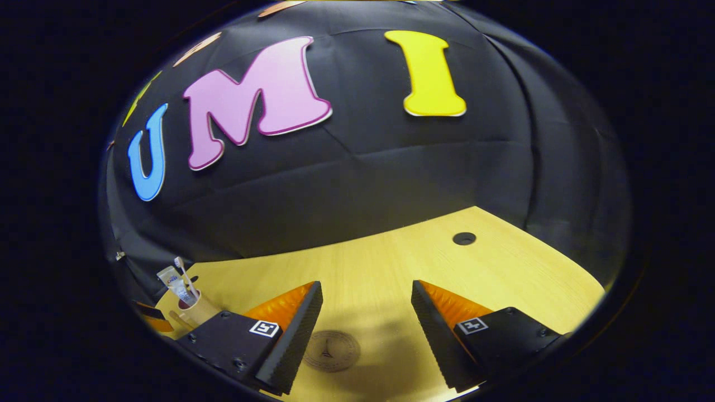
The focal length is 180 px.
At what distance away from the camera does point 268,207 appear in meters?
0.39

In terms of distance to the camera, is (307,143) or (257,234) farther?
(257,234)

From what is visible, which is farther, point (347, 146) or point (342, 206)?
point (342, 206)

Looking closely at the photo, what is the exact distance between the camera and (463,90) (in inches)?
11.79

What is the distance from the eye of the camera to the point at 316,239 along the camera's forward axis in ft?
1.51

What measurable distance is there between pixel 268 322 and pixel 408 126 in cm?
41.5

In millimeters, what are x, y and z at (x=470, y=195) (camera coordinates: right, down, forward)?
(328, -34, 449)

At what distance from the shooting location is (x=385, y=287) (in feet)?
0.91

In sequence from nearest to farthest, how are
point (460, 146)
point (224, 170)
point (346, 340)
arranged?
point (346, 340)
point (224, 170)
point (460, 146)

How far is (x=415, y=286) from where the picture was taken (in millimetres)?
133

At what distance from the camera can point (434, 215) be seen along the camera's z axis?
0.47 meters

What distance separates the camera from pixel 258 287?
12.92 inches

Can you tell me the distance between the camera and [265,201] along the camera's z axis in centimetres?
38.0

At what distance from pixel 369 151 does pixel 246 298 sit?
0.46 metres

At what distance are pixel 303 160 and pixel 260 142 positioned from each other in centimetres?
10.6

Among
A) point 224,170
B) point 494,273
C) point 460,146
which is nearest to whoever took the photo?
point 494,273

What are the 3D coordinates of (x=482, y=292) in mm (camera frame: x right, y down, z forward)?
(191, 151, 194)

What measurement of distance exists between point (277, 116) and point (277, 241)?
0.35 m

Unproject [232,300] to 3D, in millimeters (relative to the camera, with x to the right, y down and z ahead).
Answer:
(-293, 249, 284)

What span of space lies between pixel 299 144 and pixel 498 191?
563mm

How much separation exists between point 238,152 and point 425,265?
0.46 meters

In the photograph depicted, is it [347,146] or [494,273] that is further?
[347,146]

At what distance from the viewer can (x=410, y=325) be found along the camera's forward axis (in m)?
0.19
